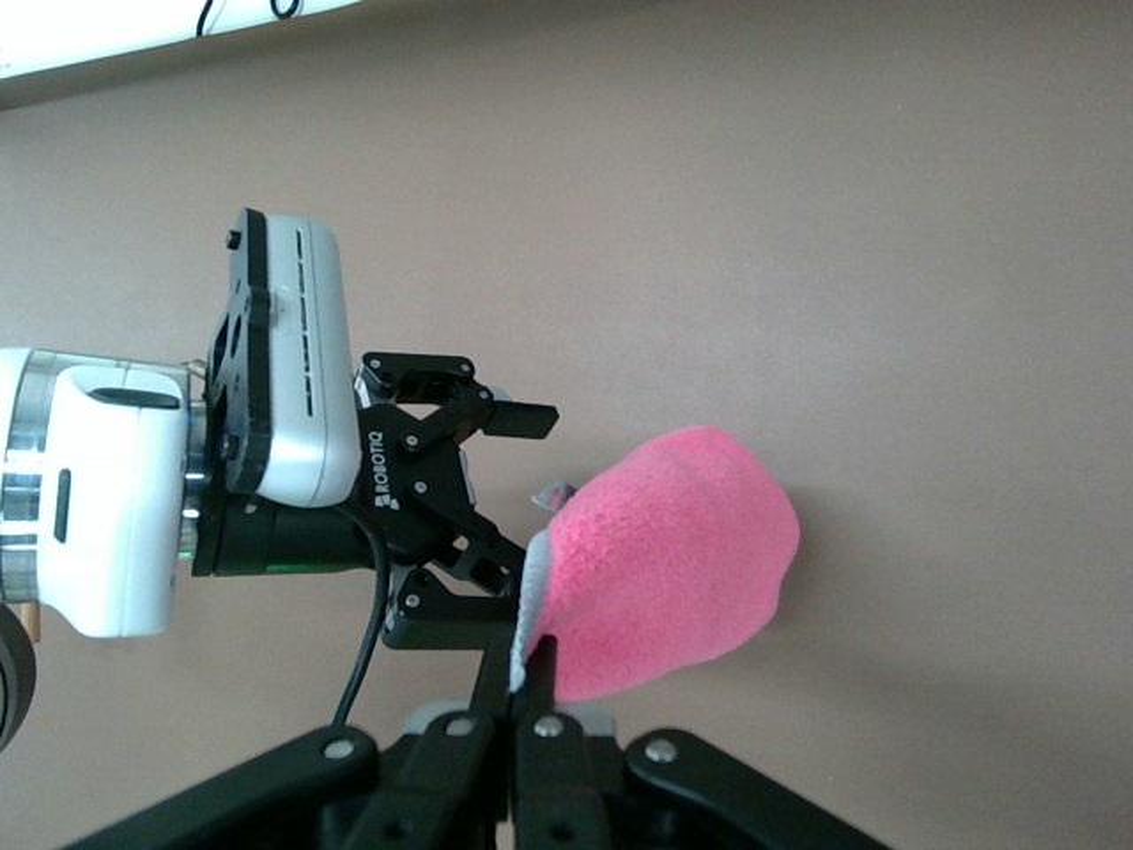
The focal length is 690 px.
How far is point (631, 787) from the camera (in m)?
0.11
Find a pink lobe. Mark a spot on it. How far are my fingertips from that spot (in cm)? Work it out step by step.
Where the fingertips would meet: at (525, 677), depth ~ 16.4 cm
Pink lobe: at (664, 578), depth ~ 20.1 cm
Ahead = object depth - fingertip depth = 20.1 - 16.4 = 3.7 cm
Right of the fingertips ~ 3.8 cm
Down from the fingertips ~ -1.6 cm
Distance = sqrt(ahead**2 + right**2 + down**2) = sqrt(3.7**2 + 3.8**2 + (-1.6)**2) = 5.5 cm
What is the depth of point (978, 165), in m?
0.47
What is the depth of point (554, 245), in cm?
58.5
